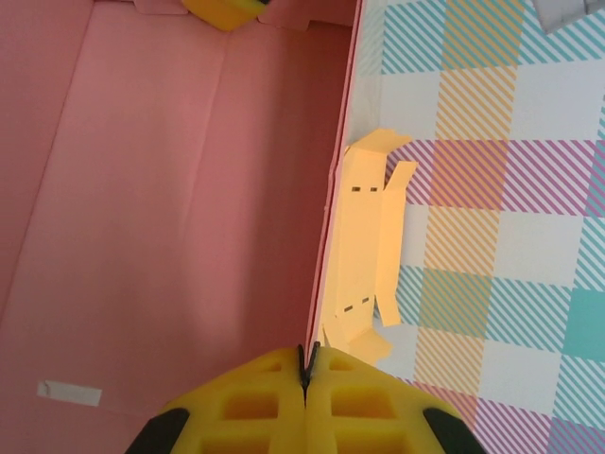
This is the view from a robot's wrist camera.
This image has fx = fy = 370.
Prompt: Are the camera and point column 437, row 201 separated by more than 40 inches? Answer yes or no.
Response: no

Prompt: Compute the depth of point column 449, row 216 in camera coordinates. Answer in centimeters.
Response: Close to 49.8 centimeters.

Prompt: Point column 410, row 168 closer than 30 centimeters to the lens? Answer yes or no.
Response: no

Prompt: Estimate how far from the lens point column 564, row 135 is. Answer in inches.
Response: Around 17.0 inches.

